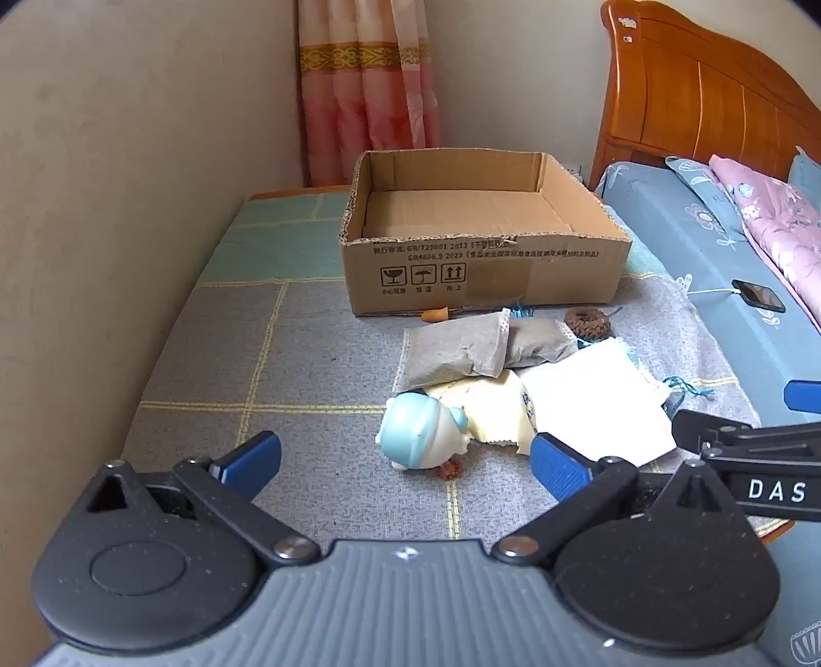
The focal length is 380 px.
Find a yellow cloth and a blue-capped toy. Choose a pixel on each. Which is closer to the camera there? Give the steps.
Yellow cloth: at (497, 406), depth ~ 23.9 cm
Blue-capped toy: at (420, 434), depth ~ 21.0 cm
Compare the depths: 21.0 < 23.9
Closer: blue-capped toy
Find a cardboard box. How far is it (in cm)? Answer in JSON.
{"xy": [457, 251], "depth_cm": 28.9}
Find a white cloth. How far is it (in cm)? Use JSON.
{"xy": [591, 399], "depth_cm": 25.1}
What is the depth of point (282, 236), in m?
0.436
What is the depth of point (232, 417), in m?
0.266
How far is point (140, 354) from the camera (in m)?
0.293
